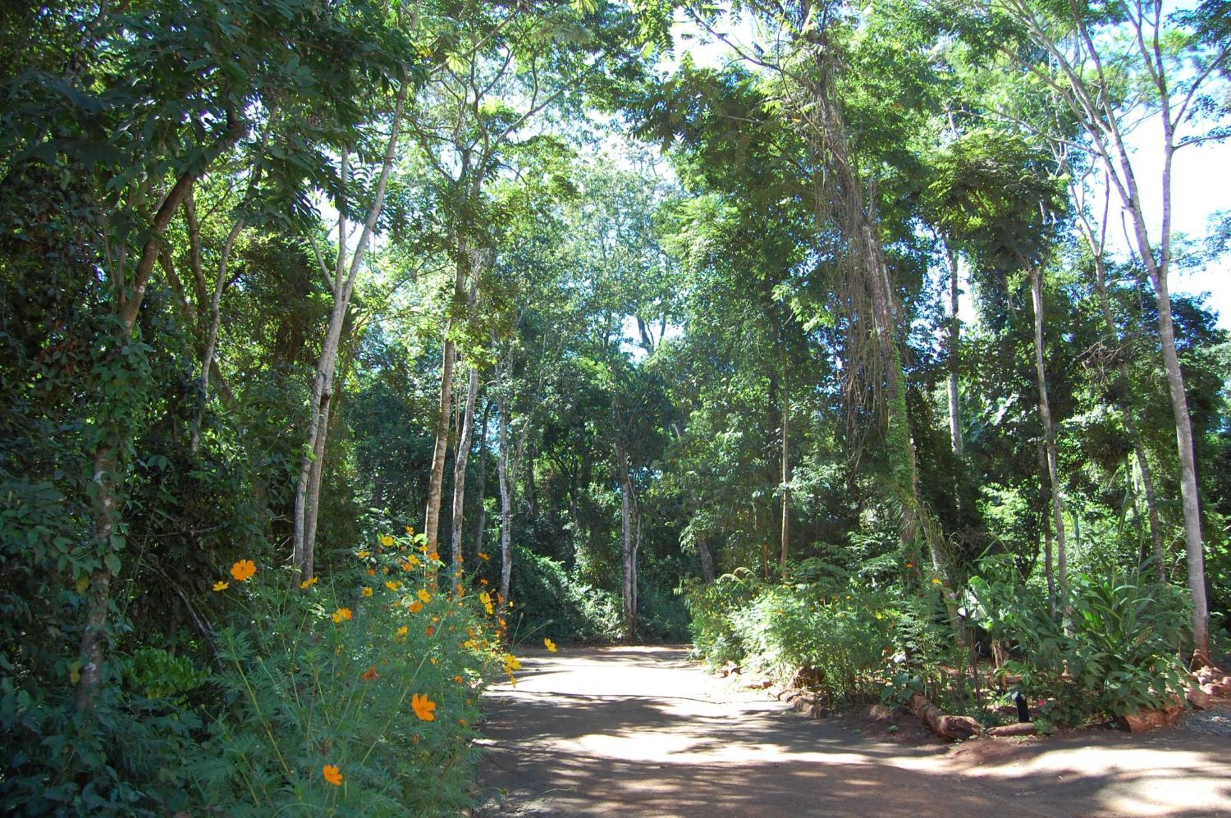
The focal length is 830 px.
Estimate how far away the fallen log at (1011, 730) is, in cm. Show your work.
Opposite edges: (986, 731), (1036, 728)
Real span ≈ 39.3 cm
Span in the image = sqrt((1036 - 986)^2 + (731 - 728)^2) = 50 px
Distance = focal length * real span / span in the image = 830 * 39.3 / 50 = 652.4 cm
